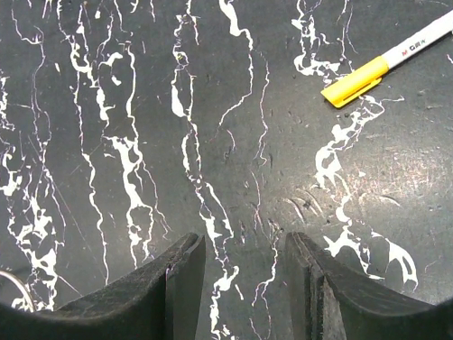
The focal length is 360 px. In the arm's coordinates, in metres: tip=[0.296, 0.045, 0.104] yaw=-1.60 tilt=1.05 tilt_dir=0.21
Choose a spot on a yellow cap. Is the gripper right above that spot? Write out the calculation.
Yellow cap: pixel (346, 89)
Going straight down, the gripper lands at: (288, 234)
Offset right in the image ≈ 0.041 m
Offset up in the image ≈ 0.090 m
Image right, in the arm's axes = (cos(yaw), sin(yaw)) = (cos(-1.60), sin(-1.60)) = (-0.029, -1.000)
Image up, in the arm's axes = (-sin(yaw), cos(yaw)) = (1.000, -0.029)
Move = offset right * image right + offset up * image up = 0.041 * (-0.029, -1.000) + 0.090 * (1.000, -0.029) = (0.089, -0.044) m
Target = tip + move = (0.296, 0.045) + (0.089, -0.044) = (0.385, 0.001) m
Distance to move = sqrt(0.089^2 + (-0.044)^2) = 0.099 m
Lined up (within 0.02 m)? 0.099 >= 0.02, so no
